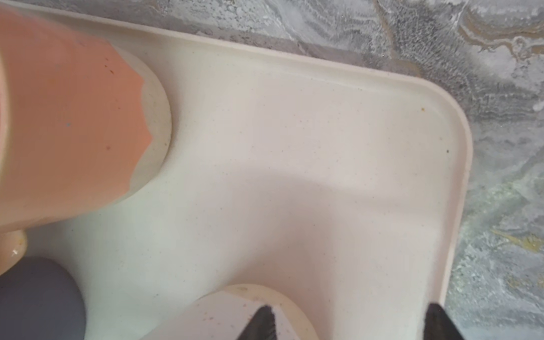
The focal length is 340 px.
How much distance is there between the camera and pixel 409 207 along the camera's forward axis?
17.3cm

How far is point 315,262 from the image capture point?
194 mm

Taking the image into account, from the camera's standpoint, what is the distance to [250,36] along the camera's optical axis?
0.669 ft

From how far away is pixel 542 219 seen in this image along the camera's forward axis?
0.151 meters

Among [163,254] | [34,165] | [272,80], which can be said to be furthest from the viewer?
[163,254]

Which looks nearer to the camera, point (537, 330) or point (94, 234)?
point (537, 330)

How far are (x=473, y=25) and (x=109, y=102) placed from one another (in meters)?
0.181

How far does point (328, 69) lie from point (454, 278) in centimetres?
12.4

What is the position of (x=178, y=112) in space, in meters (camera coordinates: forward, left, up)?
(0.220, 0.054, 0.034)

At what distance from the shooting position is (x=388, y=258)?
0.586 feet

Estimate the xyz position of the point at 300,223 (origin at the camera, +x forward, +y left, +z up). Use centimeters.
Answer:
(19.6, -1.8, -2.8)

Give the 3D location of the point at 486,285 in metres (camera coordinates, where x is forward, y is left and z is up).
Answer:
(0.163, -0.111, -0.057)

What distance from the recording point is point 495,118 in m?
0.156

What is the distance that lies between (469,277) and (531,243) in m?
0.036

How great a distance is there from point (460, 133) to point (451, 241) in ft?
0.165

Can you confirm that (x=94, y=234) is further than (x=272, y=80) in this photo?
Yes

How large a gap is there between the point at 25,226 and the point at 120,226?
0.074 meters

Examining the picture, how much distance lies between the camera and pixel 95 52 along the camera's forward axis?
0.172 m

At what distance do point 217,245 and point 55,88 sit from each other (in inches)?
4.35

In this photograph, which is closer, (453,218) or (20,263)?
(453,218)

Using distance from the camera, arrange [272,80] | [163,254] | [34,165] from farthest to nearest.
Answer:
[163,254] > [272,80] > [34,165]

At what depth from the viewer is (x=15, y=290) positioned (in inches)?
8.90

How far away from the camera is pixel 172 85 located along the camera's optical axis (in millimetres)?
220
